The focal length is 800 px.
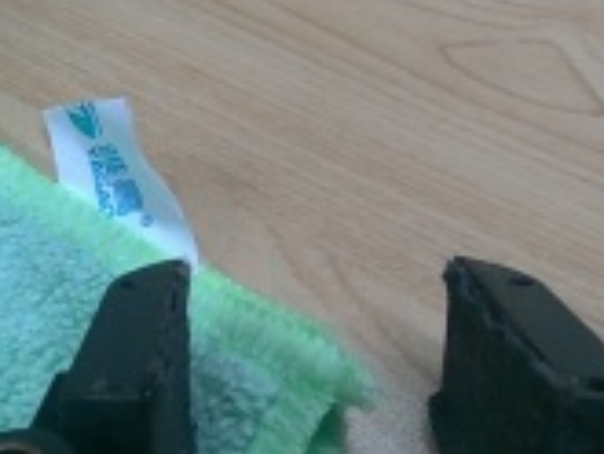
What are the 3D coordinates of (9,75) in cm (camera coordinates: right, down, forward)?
(-5.7, -2.9, 15.3)

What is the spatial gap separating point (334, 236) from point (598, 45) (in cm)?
6.3

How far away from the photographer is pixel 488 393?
3.24 inches

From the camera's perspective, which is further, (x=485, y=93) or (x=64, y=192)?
(x=485, y=93)

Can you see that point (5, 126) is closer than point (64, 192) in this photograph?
No

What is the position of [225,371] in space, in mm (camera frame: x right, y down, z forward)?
(-9, 17, 90)

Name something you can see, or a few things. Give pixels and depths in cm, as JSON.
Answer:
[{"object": "white label", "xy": [115, 173], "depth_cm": 11.1}]

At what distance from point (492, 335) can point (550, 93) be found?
0.075 metres

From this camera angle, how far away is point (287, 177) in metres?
0.135

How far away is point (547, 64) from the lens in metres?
0.148

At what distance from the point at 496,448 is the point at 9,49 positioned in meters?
0.123

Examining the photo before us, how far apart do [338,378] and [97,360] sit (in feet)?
0.094

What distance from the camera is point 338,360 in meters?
0.088

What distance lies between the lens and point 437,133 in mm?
140

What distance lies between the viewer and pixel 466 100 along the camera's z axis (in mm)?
144

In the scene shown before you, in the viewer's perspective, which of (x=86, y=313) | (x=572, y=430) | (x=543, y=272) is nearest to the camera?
(x=572, y=430)

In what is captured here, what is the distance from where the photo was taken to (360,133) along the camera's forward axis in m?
0.140

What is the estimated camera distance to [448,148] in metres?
0.138
